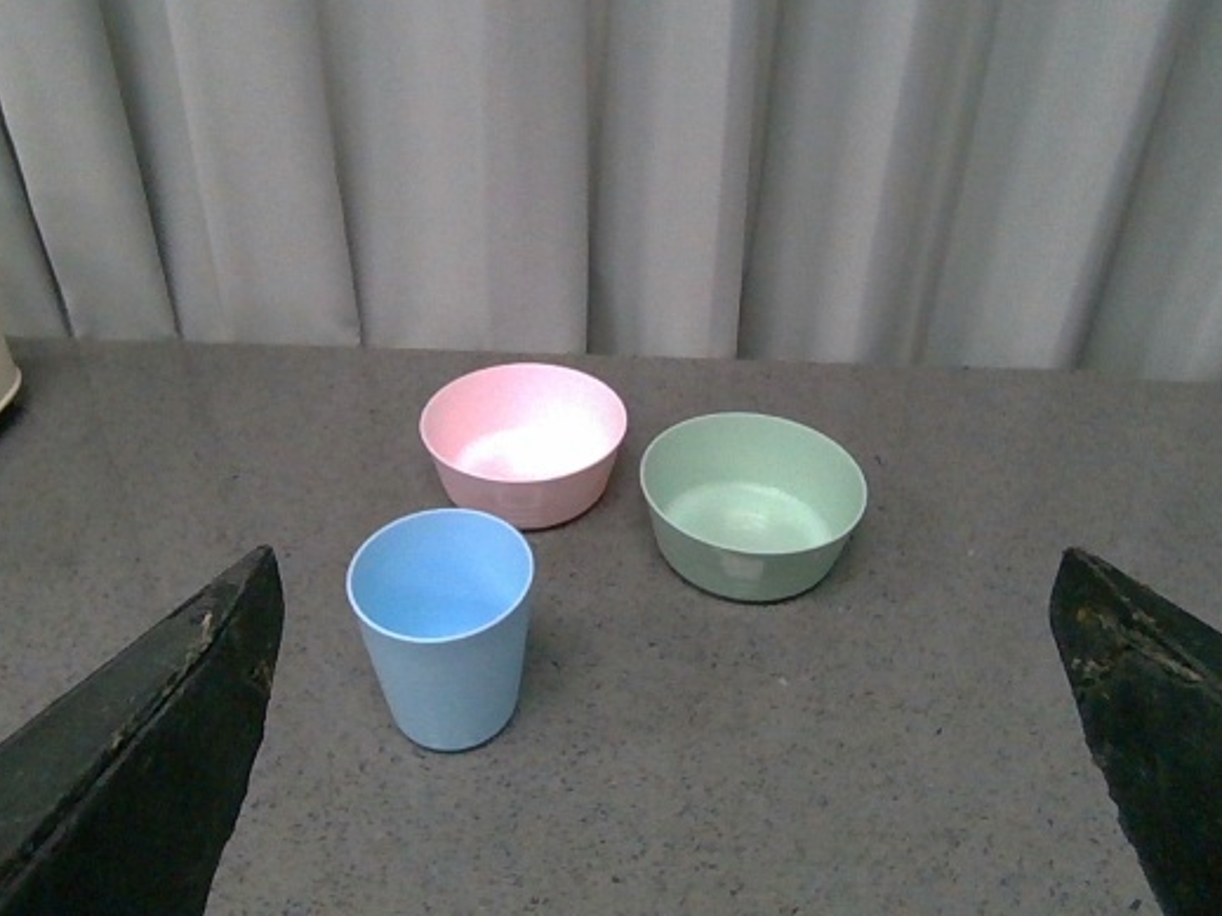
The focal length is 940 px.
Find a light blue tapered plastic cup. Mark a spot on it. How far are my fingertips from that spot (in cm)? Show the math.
Where the fingertips would meet: at (644, 572), depth ≈ 10.0 cm
Light blue tapered plastic cup: at (441, 580), depth ≈ 42.9 cm
Forward = object depth − fingertip depth = 42.9 − 10.0 = 32.9 cm
Right of the fingertips ≈ -6.7 cm
Down from the fingertips ≈ 7.8 cm
Distance = √(forward² + right² + down²) = √(32.9² + (-6.7)² + 7.8²) = 34.5 cm
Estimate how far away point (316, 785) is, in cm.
39.1
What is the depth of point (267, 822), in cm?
37.6
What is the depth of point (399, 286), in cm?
70.0
